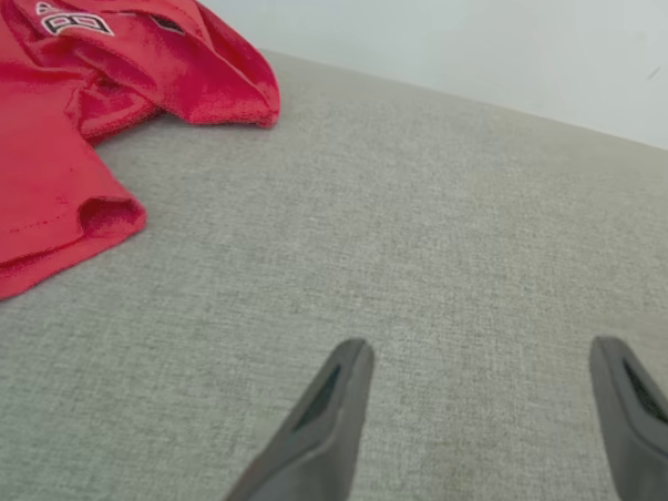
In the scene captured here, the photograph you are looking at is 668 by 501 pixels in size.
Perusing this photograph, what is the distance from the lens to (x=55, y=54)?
0.829 feet

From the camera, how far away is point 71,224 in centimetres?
19.9

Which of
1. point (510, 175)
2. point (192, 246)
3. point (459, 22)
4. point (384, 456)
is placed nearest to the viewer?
point (384, 456)

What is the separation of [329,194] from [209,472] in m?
0.12

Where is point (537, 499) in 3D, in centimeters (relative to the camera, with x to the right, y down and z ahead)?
(5.6, 7.1, 14.3)

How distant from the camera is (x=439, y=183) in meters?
0.26

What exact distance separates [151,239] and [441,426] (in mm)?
118

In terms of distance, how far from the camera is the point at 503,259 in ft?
0.71

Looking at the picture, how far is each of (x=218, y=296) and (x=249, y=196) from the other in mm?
55

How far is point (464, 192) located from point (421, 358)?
0.10m

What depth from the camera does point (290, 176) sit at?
0.801 feet

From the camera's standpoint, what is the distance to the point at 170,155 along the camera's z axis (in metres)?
0.25

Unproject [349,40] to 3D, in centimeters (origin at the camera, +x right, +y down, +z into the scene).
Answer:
(1.8, -23.2, 62.1)

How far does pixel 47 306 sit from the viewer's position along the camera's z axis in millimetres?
182

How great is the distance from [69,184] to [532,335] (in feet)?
0.54

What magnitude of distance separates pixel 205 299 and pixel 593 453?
0.13 metres

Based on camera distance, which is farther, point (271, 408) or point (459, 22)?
point (459, 22)

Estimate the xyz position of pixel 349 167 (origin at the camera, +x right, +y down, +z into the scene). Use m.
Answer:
(0.008, -0.038, 0.257)

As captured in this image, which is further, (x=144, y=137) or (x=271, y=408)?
(x=144, y=137)

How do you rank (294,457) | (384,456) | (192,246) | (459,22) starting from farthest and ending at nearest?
(459,22), (192,246), (384,456), (294,457)

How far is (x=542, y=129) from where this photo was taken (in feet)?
1.06

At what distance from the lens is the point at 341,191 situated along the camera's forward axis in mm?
240
